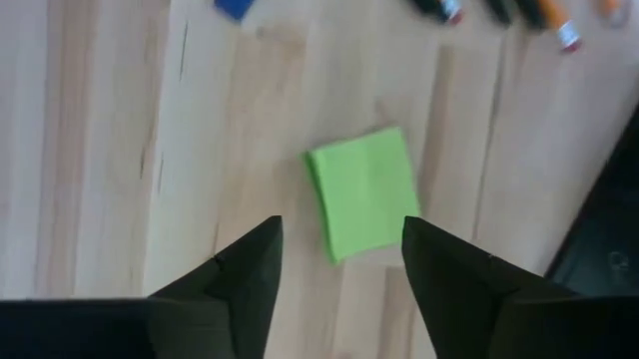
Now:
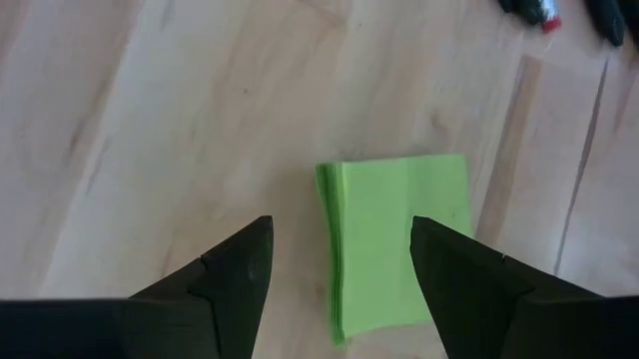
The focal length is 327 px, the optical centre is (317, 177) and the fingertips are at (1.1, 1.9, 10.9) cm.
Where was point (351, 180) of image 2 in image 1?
[326, 162]
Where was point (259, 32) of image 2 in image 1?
[245, 66]
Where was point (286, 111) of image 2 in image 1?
[275, 118]
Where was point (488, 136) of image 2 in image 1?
[420, 108]
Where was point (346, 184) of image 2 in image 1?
[323, 165]
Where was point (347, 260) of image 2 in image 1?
[331, 211]
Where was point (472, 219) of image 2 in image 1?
[414, 169]
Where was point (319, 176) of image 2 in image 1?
[305, 161]
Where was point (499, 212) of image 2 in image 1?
[434, 159]
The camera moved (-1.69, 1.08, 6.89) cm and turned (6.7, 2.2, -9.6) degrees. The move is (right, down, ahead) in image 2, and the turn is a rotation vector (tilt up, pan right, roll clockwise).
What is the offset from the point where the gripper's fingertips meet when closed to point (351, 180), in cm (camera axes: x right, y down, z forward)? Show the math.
In image 1: (326, 162)
Lens distortion: small
With the camera's turn undone = (326, 162) rotated by (-6.7, -2.2, 9.6) degrees = (313, 201)
Disparity in x = 313 - 351 = -38 px
Pixels from centre = 313 - 317 = -4 px
Depth = (focal length * move right - pixels from centre * move ahead) / disparity = (327 * (-1.69) - (-4) * 6.89) / (-38) = (-552.63 - (-27.56)) / (-38) = -525.07 / (-38) = 13.8 cm
Right of the camera = (x - centre x) * depth / focal length = (351 - 317) * 13.8 / 327 = 1.4 cm
Down from the camera = (y - centre y) * depth / focal length = (180 - 177) * 13.8 / 327 = 0.1 cm
From the fingertips = (right, down, depth) - fingertips = (1.4, 0.1, 13.8) - (1.1, 1.9, 10.9) = (0.3, -1.8, 2.9) cm
Is that point where the fingertips would close? no
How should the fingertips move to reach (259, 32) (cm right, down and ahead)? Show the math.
In image 1: (245, 66)
Lens distortion: small
With the camera's turn undone = (245, 66) rotated by (-6.7, -2.2, 9.6) degrees = (250, 95)
Disparity in y = 95 - 32 = 63 px
Pixels from centre = 95 - 177 = -82 px
Depth = (focal length * move down - pixels from centre * move ahead) / disparity = (327 * 1.08 - (-82) * 6.89) / 63 = (353.16 - (-564.98)) / 63 = 918.14 / 63 = 14.6 cm
Right of the camera = (x - centre x) * depth / focal length = (259 - 317) * 14.6 / 327 = -2.6 cm
Down from the camera = (y - centre y) * depth / focal length = (32 - 177) * 14.6 / 327 = -6.5 cm
From the fingertips = (right, down, depth) - fingertips = (-2.6, -6.5, 14.6) - (1.1, 1.9, 10.9) = (-3.7, -8.4, 3.7) cm
Is that point where the fingertips would close? no
